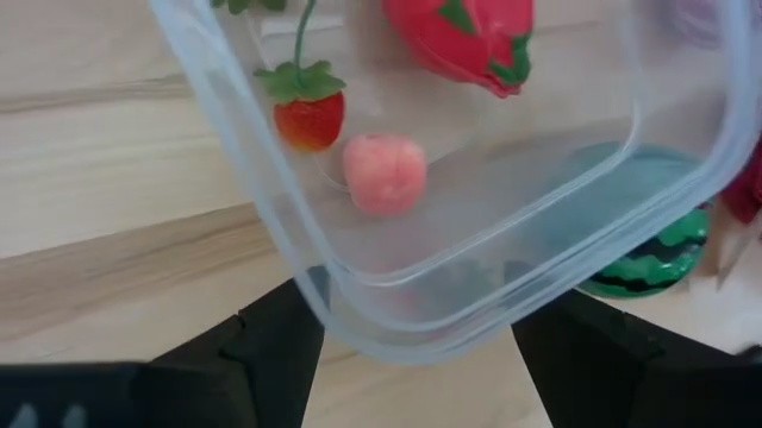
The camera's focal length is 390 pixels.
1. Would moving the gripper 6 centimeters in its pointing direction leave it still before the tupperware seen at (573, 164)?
yes
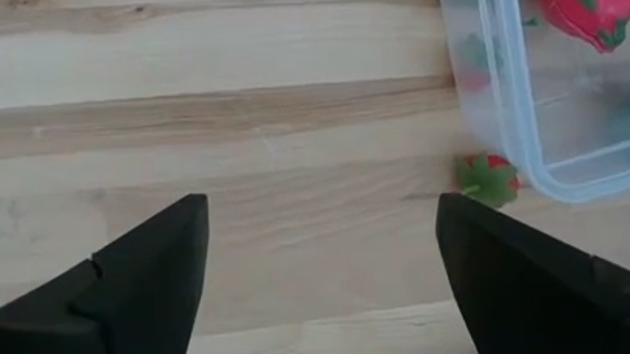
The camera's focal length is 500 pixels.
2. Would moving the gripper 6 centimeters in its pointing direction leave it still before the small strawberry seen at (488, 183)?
yes
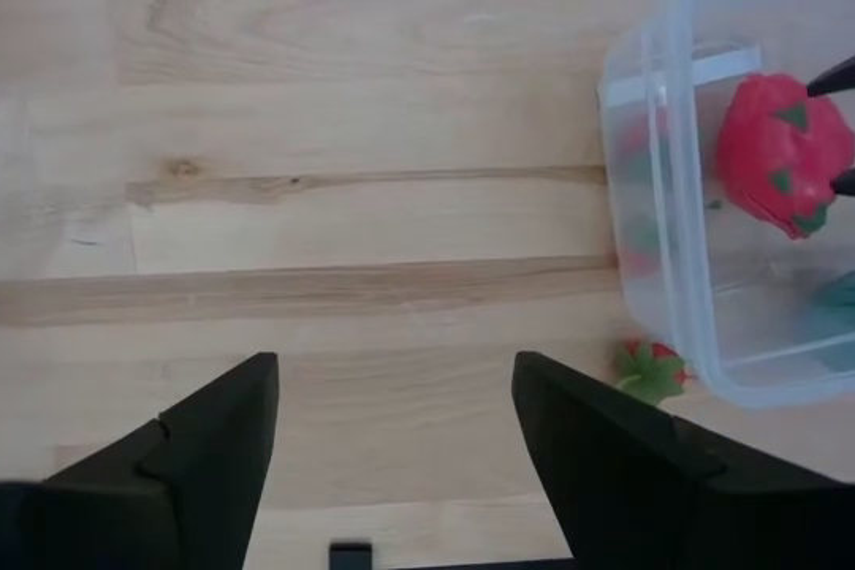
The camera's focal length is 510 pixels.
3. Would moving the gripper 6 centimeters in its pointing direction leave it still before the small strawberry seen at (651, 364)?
yes
